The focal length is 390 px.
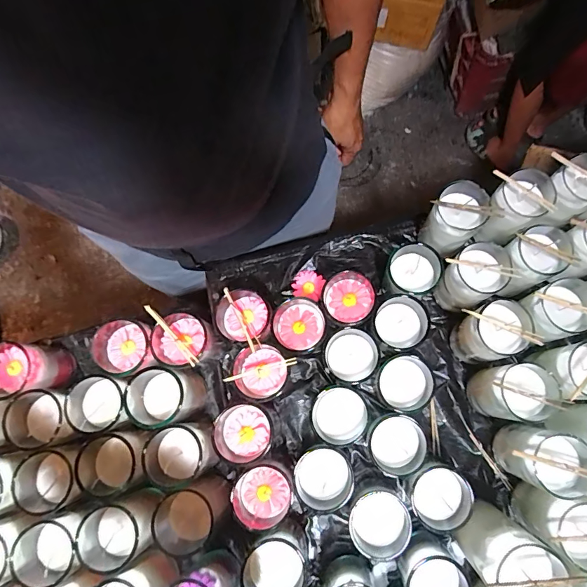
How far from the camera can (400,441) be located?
533 millimetres

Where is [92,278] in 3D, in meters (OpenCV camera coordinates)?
(-0.675, -0.046, 1.429)

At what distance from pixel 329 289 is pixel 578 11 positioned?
981 millimetres

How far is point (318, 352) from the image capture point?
566 mm

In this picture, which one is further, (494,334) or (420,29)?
(420,29)

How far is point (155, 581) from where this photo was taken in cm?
48.3

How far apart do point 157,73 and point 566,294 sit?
492 mm

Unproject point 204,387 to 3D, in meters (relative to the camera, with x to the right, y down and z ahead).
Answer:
(-0.124, 0.137, 0.579)

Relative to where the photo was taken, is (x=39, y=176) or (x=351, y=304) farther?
(x=351, y=304)

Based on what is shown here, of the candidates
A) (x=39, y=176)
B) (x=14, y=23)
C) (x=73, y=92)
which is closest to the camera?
(x=14, y=23)

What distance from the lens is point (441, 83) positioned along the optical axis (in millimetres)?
1400

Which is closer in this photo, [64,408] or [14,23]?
[14,23]

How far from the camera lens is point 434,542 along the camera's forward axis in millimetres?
462

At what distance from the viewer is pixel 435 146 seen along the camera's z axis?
1.378m

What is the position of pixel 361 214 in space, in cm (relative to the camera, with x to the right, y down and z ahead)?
(25.5, -28.2, 140.1)

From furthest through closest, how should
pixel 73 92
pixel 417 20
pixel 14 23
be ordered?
pixel 417 20 > pixel 73 92 > pixel 14 23

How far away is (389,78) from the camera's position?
53.06 inches

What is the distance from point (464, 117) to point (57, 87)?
144.1 centimetres

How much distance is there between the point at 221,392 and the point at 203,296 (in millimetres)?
268

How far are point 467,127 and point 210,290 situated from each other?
120.4 centimetres

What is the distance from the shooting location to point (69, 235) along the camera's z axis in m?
1.463

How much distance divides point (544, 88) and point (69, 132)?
47.74 inches

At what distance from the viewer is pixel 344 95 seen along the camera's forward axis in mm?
561
